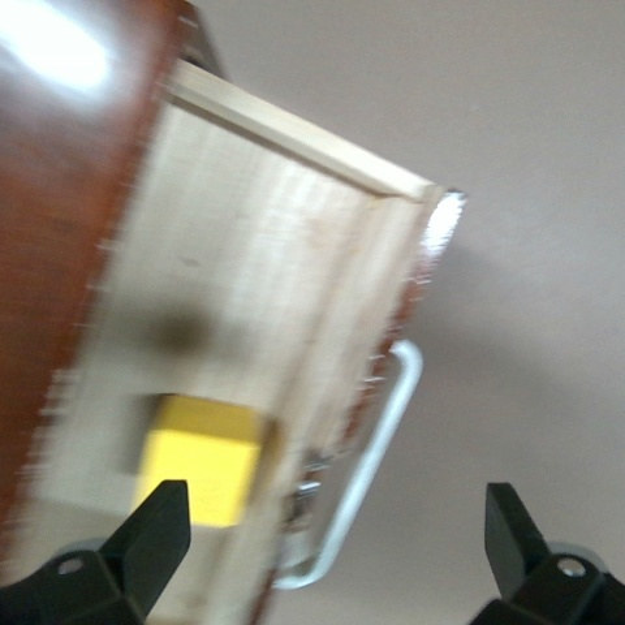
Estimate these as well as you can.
> Could you estimate how far the light-wood drawer near (x=249, y=313) is from the fingertips of the gripper? Round it. Reply in plain English.
approx 15 centimeters
> Determine whether the gripper is lined up with the yellow block near (x=202, y=474) to a tolerance of 4 centimeters.
No
> Which way is the handle near (x=371, y=470), left or right of the gripper jaws? Reply in plain English.
Hmm, right.
> Is the handle near (x=371, y=470) beyond where the jaws end up after a 50 centimeters advance along their pointing direction?
No
